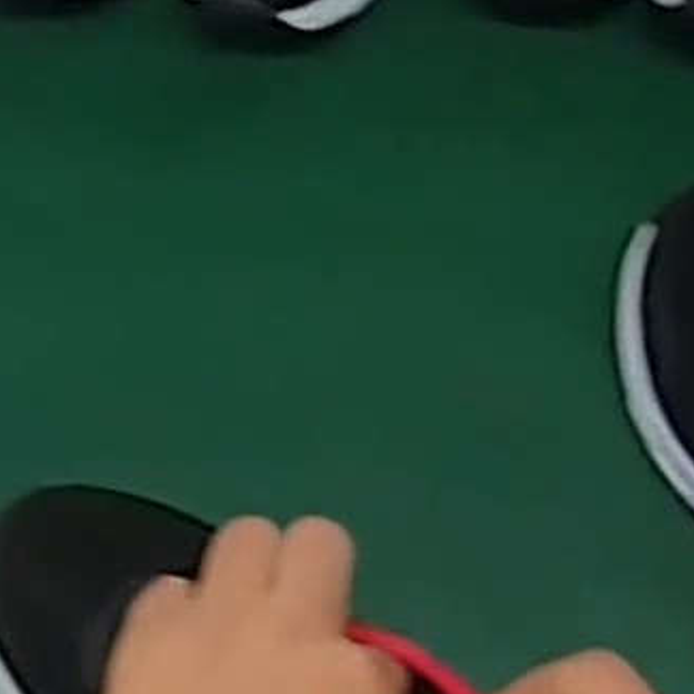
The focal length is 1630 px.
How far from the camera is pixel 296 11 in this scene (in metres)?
0.728

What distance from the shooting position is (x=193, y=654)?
17.01 inches

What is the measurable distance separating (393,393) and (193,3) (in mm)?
217

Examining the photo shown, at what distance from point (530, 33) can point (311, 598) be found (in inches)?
13.92

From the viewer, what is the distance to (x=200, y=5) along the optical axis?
0.729 m

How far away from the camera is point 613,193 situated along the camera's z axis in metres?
0.664

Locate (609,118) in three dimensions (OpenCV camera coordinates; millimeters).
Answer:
(110, -96, 681)

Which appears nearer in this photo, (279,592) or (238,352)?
(279,592)

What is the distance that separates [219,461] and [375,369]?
0.071 m

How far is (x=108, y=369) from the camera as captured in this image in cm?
65.5

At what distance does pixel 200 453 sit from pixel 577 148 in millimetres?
200

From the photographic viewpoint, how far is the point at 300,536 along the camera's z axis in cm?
47.2

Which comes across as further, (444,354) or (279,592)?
(444,354)

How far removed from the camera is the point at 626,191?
0.664 metres

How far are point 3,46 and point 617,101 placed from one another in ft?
0.934

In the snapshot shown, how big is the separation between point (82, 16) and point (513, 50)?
20.2 cm

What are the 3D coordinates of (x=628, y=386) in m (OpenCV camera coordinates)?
(0.108, 0.015, 0.629)

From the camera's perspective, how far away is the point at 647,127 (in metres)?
0.678

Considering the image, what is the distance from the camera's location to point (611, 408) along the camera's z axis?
0.629 m

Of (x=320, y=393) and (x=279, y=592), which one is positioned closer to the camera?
(x=279, y=592)

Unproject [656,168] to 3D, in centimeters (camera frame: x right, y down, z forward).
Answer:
(12.7, -7.4, 66.9)
